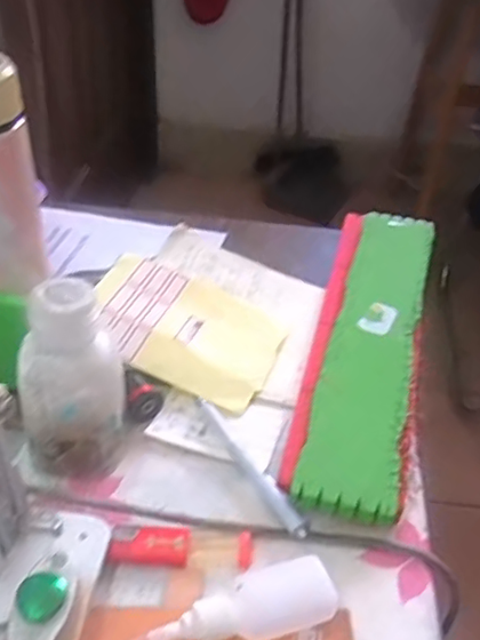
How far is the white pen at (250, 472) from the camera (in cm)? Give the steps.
Edges: (198, 398), (305, 538)
Actual span across the line of sight ≈ 11.6 cm
Span in the image = sqrt((305 - 198)^2 + (538 - 398)^2) = 176 px
Focal length ≈ 670 px
Distance from the camera = focal length * actual span / span in the image = 670 * 11.6 / 176 = 44.2 cm
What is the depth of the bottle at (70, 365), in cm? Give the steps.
Edges: (70, 278), (70, 477)
Actual span across the line of sight ≈ 12.6 cm
Span in the image = 477 - 278 = 199 px
Distance from the camera = focal length * actual span / span in the image = 670 * 12.6 / 199 = 42.4 cm
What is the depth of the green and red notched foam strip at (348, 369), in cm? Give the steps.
Edges: (387, 213), (336, 515)
Actual span across the line of sight ≈ 24.4 cm
Span in the image = sqrt((387 - 336)^2 + (515 - 213)^2) = 306 px
Distance from the camera = focal length * actual span / span in the image = 670 * 24.4 / 306 = 53.4 cm
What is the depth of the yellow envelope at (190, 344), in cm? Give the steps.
Edges: (95, 285), (271, 371)
Actual span across the line of sight ≈ 15.6 cm
Span in the image = sqrt((271 - 95)^2 + (371 - 285)^2) = 196 px
Distance from the camera = focal length * actual span / span in the image = 670 * 15.6 / 196 = 53.3 cm
